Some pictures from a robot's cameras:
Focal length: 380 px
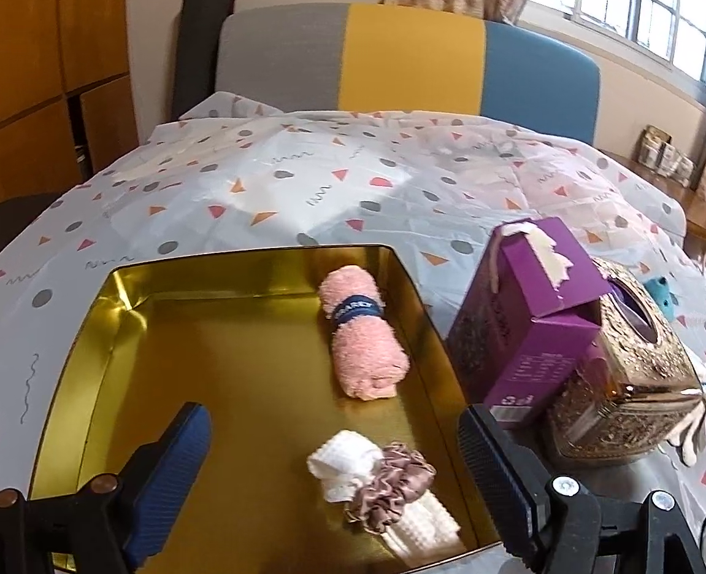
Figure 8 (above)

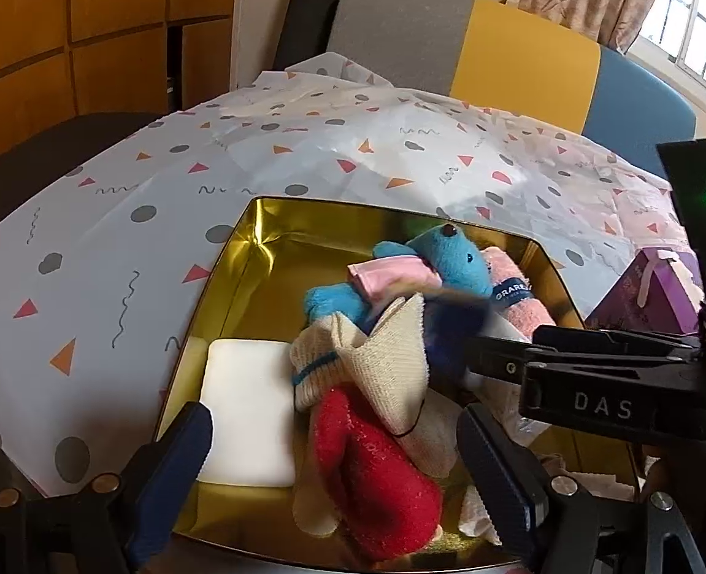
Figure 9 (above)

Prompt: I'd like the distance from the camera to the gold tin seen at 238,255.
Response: ~11.5 in.

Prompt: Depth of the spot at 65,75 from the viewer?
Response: ~24.0 in.

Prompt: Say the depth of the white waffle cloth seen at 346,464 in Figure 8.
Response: ~7.3 in.

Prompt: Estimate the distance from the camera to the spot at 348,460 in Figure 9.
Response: ~6.3 in.

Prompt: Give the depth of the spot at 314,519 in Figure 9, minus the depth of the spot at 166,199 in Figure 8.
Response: -12.8 in.

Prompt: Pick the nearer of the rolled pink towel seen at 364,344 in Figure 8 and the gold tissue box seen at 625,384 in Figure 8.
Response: The gold tissue box.

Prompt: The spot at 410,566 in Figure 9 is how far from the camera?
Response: ~6.4 in.

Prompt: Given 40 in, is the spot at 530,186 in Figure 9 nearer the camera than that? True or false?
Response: True.

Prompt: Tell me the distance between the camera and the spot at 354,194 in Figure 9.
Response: ~17.0 in.

